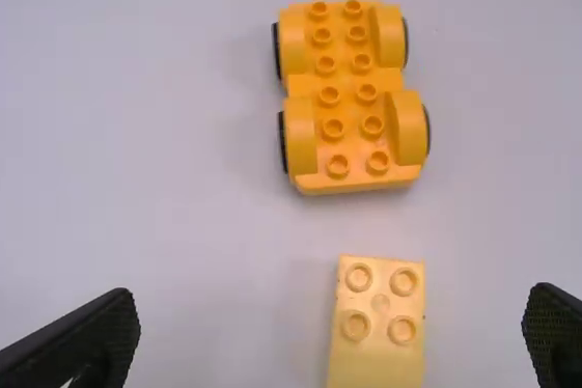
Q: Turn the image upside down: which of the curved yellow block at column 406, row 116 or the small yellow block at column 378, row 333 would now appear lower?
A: the curved yellow block
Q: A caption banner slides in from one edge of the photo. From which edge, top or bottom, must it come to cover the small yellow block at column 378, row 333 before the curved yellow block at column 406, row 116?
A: bottom
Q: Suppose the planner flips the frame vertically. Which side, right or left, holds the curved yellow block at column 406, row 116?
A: right
